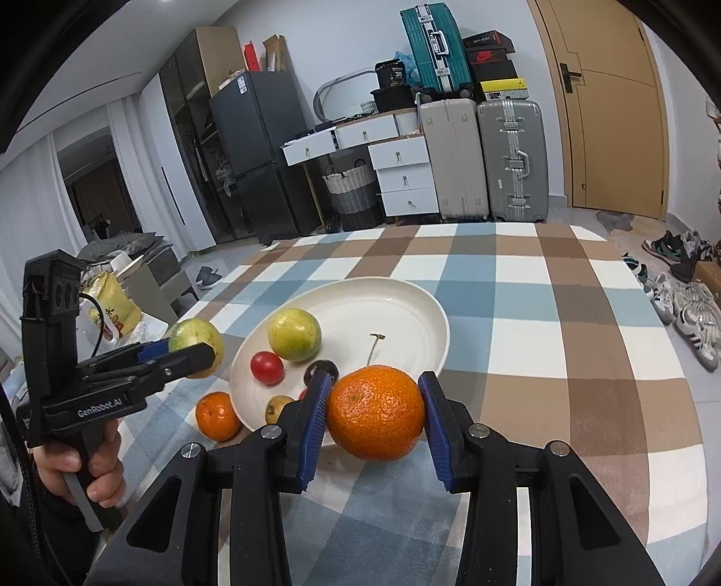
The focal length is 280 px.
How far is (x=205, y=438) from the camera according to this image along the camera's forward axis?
20.0cm

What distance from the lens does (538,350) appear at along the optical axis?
19.6 cm

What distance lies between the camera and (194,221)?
8.520ft

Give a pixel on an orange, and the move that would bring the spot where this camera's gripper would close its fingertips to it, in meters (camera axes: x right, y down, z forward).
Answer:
[376,413], offset (0.000, -0.002, -0.037)

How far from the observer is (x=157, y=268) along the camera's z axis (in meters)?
1.371

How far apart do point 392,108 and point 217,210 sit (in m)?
2.048

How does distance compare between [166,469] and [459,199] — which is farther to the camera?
[459,199]

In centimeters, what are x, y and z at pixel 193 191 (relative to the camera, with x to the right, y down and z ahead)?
(-193.5, -130.4, 230.6)

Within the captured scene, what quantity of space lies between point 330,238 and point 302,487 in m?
0.497

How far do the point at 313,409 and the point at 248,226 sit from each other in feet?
8.850

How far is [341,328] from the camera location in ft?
0.905

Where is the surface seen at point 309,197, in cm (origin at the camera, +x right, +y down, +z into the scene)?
(-49.7, -89.0, 197.5)

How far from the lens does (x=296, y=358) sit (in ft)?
0.766

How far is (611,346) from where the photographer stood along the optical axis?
16.9cm

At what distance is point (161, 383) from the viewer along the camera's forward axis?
0.136m

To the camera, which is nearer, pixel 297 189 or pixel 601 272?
pixel 601 272

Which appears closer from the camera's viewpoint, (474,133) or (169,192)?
(474,133)

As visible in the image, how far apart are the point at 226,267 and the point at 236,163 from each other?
0.907 m
